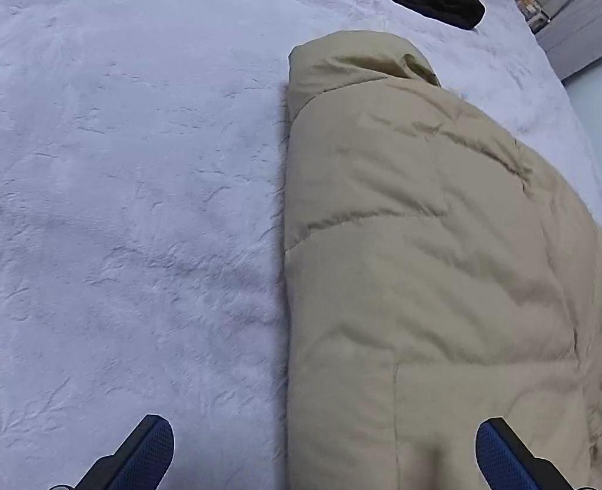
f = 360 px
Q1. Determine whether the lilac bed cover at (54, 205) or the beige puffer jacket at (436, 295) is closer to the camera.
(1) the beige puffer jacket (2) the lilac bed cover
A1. 1

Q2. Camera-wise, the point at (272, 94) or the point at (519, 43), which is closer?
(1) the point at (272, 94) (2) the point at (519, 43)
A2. 1

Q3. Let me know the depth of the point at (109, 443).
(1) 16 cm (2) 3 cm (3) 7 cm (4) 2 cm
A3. 1

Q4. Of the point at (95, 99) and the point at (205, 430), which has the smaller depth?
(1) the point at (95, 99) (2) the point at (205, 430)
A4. 2

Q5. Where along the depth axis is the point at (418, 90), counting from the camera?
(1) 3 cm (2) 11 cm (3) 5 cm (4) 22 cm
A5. 4

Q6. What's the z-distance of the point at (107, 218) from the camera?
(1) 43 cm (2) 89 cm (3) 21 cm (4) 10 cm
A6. 3

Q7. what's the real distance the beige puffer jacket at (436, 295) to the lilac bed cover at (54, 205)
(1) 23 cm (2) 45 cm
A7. 1

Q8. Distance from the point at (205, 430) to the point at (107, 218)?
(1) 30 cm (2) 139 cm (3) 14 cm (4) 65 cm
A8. 3

